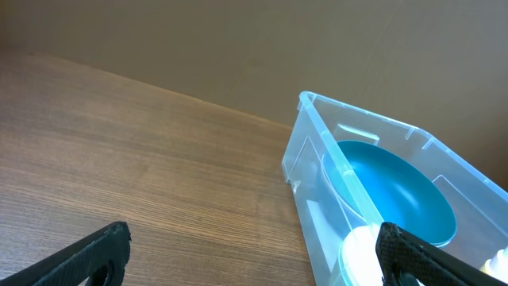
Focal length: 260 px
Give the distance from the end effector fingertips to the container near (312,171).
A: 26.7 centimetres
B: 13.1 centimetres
A
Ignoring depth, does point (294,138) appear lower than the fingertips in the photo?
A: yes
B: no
B
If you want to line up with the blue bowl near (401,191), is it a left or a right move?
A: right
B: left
A
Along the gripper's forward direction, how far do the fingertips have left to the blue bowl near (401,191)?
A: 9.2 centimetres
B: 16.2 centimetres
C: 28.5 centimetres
C
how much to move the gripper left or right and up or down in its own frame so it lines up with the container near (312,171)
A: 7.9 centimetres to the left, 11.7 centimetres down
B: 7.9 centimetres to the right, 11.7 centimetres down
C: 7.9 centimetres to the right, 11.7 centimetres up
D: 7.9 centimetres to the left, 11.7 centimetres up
B
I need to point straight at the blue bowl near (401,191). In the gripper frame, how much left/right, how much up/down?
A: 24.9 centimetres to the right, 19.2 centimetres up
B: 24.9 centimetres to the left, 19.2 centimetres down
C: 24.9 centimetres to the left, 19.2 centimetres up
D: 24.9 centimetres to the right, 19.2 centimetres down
D
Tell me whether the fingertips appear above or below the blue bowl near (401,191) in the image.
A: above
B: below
B
